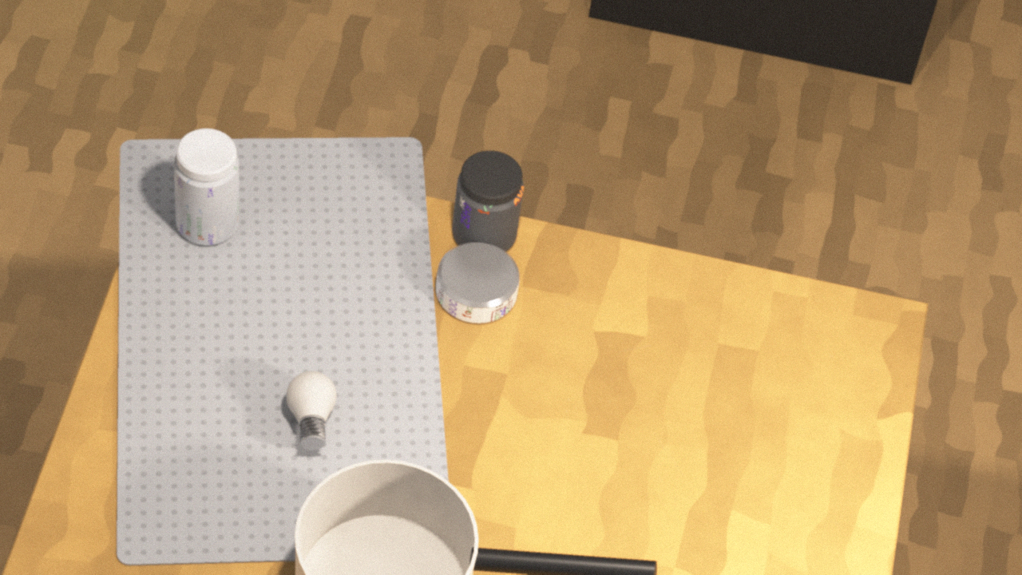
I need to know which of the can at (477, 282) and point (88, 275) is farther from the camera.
point (88, 275)
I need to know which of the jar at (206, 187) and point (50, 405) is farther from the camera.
point (50, 405)
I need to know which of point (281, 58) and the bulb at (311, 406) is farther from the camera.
point (281, 58)
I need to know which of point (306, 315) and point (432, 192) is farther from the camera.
point (432, 192)
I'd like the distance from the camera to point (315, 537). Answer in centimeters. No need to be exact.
252
